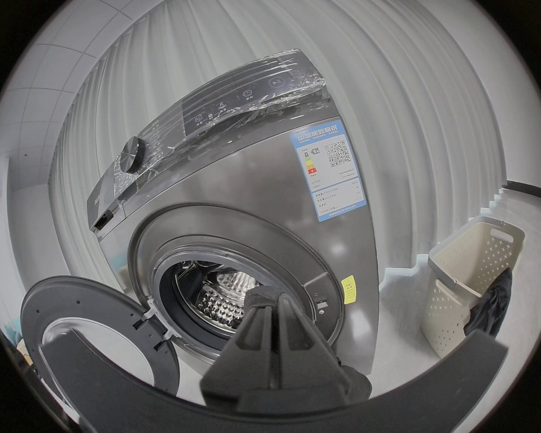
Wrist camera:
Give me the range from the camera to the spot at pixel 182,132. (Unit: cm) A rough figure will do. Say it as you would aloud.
Sixteen centimetres.

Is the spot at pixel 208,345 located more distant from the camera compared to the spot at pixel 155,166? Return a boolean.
True

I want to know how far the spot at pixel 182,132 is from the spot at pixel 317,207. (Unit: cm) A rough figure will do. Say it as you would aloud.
Twenty centimetres.

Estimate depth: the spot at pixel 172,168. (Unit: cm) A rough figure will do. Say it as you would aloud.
Seventeen centimetres.

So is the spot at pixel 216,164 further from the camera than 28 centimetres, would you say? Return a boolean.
False

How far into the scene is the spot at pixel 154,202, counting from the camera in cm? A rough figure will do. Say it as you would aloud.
Nineteen centimetres.

